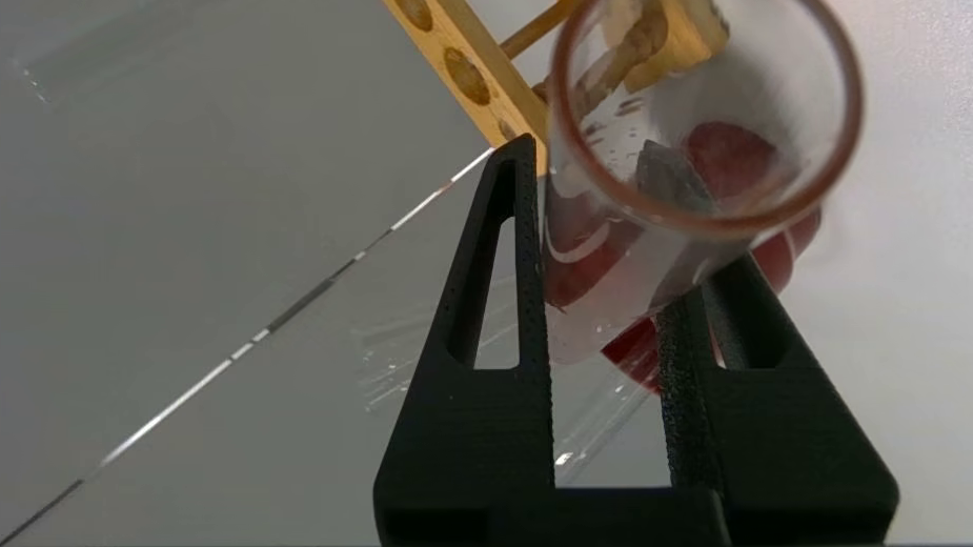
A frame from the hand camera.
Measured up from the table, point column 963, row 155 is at 0 mm.
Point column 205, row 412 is 245 mm above the table.
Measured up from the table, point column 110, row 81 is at 168 mm.
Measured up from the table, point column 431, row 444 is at 172 mm.
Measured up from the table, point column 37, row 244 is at 248 mm.
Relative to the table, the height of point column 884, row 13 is 0 mm.
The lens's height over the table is 174 mm.
